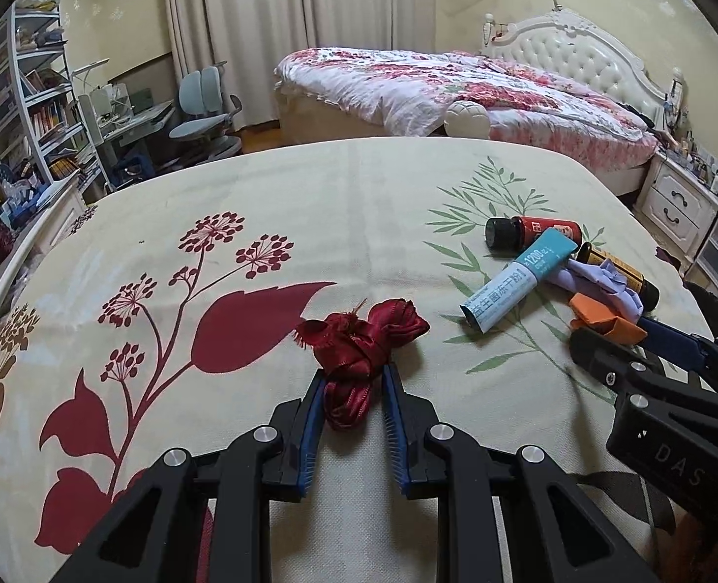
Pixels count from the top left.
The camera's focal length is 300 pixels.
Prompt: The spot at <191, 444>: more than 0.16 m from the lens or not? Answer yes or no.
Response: No

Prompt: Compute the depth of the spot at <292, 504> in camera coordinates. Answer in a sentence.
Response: From the look of it, the spot at <292, 504> is 0.092 m from the camera.

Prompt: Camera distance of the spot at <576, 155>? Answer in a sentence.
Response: The depth at the spot at <576, 155> is 0.711 m.

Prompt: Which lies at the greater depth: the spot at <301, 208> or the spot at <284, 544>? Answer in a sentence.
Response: Of the spot at <301, 208> and the spot at <284, 544>, the camera is farther from the spot at <301, 208>.

